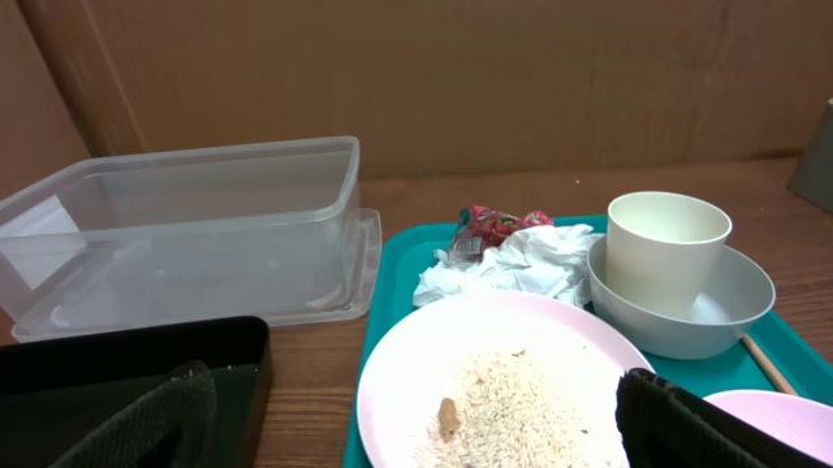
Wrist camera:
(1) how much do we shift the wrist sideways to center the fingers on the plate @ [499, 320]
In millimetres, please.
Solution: 63 mm right.
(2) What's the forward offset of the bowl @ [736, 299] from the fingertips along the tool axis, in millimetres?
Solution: 185 mm.
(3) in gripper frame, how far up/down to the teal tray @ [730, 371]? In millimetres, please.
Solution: 135 mm down.
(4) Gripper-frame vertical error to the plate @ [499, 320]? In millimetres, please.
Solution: 129 mm down.
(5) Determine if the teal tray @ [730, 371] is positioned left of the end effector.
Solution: Nope.
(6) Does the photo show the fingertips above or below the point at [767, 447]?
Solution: Above.
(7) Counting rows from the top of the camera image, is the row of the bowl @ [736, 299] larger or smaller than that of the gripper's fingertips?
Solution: Smaller.
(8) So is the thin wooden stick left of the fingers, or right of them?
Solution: Right.
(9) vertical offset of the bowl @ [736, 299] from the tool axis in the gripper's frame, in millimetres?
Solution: 106 mm down.
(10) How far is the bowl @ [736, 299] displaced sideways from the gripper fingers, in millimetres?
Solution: 234 mm right.
